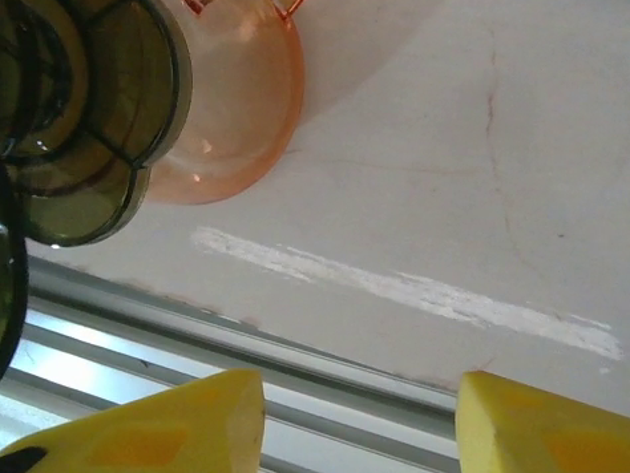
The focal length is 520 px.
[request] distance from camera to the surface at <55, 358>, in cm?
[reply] 29.3 cm
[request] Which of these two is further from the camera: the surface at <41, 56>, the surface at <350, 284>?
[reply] the surface at <350, 284>
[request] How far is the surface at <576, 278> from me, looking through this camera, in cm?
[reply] 19.5 cm
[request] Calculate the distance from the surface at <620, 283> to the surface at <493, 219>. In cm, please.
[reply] 5.3 cm
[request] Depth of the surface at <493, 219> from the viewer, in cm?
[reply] 20.0 cm
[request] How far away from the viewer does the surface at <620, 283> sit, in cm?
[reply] 19.0 cm
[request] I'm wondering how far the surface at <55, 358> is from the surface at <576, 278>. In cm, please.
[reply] 26.3 cm
